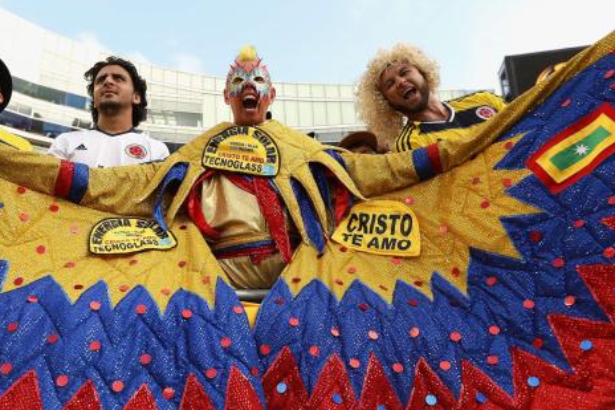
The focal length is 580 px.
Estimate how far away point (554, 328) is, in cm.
114.6
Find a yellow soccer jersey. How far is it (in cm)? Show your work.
Pixel: (453, 124)
Edge pixels: (394, 146), (500, 98)
Apparent size = sqrt((500 - 394)**2 + (146 - 98)**2) = 116 px
True size ~ 40.3 cm
Depth = focal length * true size / apparent size = 580 * 40.3 / 116 = 201.5 cm
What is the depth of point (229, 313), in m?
1.206
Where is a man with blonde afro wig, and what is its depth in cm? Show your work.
Pixel: (415, 101)
Edge pixels: (358, 84), (488, 118)
Apparent size = sqrt((488 - 358)**2 + (118 - 84)**2) = 134 px
True size ~ 50.6 cm
Depth = focal length * true size / apparent size = 580 * 50.6 / 134 = 219.0 cm
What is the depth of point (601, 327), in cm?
111.2
